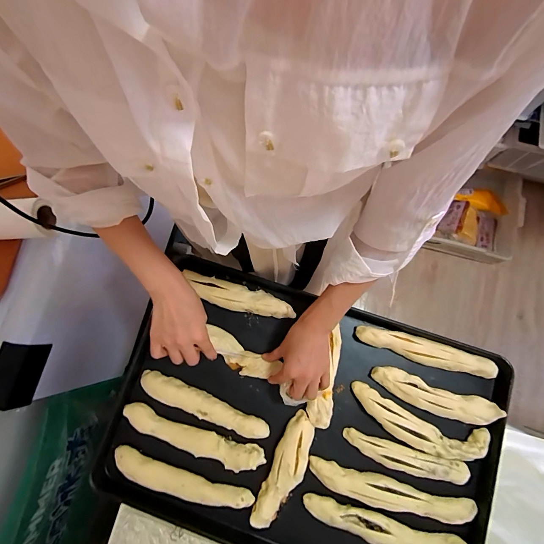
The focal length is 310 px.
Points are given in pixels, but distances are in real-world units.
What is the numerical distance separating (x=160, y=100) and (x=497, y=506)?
2.277 ft

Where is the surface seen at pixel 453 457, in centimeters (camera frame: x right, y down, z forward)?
(28.6, 29.2, 48.8)

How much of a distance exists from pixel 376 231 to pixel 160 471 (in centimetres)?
48.8

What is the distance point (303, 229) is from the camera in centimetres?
34.2

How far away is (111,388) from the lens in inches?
34.87

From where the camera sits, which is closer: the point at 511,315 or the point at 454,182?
the point at 454,182

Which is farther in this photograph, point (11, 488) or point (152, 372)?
point (11, 488)

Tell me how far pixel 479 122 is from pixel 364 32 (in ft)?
0.361

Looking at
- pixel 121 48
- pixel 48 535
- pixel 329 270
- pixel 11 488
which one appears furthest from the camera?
pixel 48 535

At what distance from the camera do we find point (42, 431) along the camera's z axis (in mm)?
632

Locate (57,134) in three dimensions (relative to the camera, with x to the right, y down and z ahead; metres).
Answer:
(-0.192, -0.124, 0.278)

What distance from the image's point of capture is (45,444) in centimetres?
63.9

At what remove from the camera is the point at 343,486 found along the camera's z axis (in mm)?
477

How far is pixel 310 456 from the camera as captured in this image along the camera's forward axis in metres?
0.501

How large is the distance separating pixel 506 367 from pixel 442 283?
0.970m

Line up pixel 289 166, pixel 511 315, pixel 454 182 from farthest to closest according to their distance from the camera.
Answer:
1. pixel 511 315
2. pixel 454 182
3. pixel 289 166

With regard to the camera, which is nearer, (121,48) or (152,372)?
(121,48)

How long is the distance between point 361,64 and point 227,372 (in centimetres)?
49.3

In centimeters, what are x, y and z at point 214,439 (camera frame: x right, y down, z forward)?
(-9.4, 27.2, 50.3)

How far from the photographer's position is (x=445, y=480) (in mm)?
482

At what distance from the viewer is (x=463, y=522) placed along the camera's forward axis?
473 mm

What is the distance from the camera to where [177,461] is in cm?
50.5

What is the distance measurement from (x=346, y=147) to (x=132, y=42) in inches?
5.13
